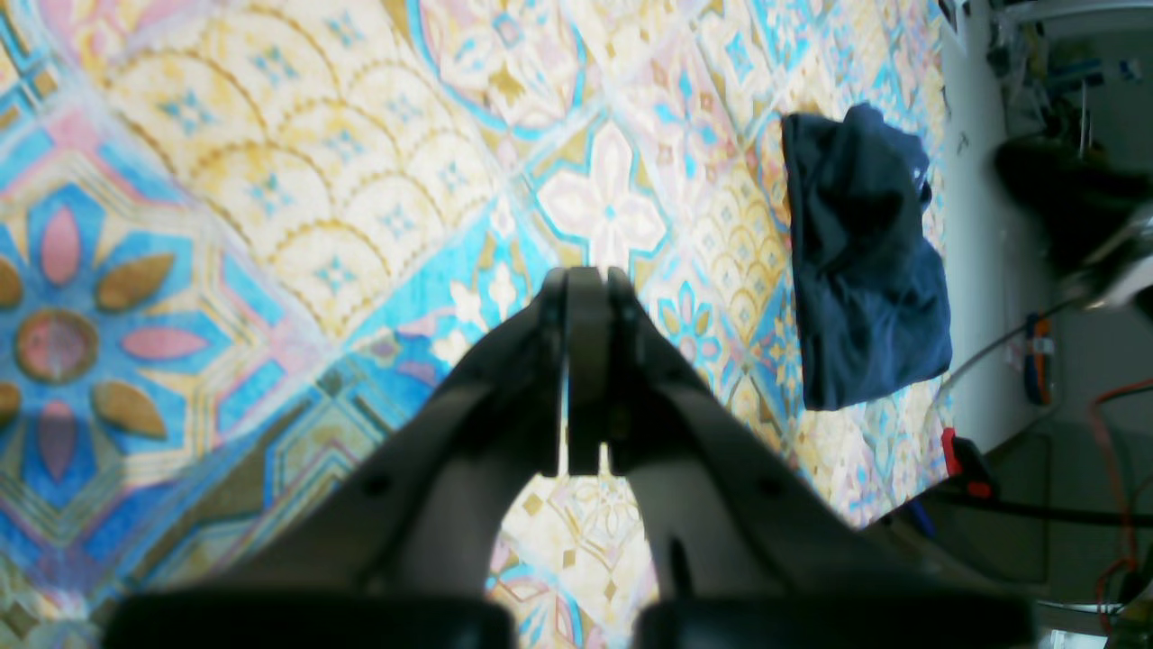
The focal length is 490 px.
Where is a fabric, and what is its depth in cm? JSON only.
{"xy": [867, 262], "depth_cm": 38.2}
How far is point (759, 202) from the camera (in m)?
0.340
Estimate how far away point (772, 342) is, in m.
0.343
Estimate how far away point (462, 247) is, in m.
0.187
